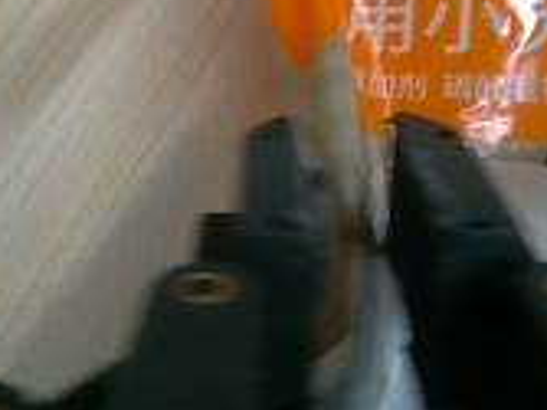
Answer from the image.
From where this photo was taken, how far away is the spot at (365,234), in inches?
It's about 3.8 in away.
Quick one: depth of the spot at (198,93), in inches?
It's 5.3 in away.
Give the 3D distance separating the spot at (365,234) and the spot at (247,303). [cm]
Estimated: 3.3 cm.
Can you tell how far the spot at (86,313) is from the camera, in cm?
The spot at (86,313) sits about 11.8 cm away.
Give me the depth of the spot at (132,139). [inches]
Approximately 5.0 in.
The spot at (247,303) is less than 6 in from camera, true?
Yes.
